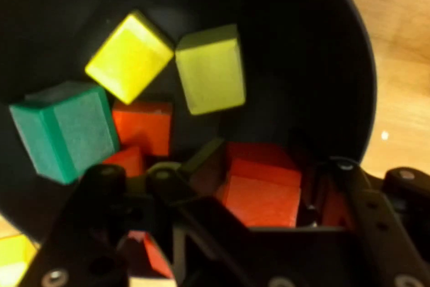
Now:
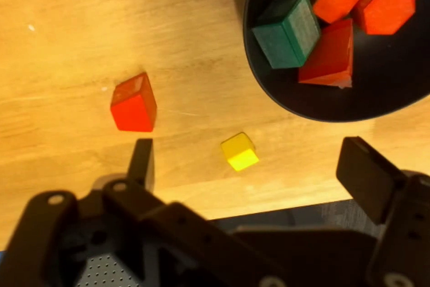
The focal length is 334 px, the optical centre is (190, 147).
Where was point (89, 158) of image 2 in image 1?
out of view
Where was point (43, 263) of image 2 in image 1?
on the gripper
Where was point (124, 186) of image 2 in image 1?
on the gripper
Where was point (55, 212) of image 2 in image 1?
on the gripper
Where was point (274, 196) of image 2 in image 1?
out of view
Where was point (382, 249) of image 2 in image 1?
on the gripper
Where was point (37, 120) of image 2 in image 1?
out of view
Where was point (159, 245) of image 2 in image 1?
on the gripper
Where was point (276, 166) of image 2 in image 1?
out of view
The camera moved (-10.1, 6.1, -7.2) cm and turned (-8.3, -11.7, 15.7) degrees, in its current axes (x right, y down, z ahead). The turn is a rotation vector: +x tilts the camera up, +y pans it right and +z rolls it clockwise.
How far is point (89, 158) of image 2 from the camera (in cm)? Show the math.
Match in image 1: out of view, so can't triangulate
Estimated depth ≈ 34.7 cm
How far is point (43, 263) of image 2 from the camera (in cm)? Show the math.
Match in image 1: it moves with the camera, so can't triangulate
Estimated depth ≈ 7.9 cm
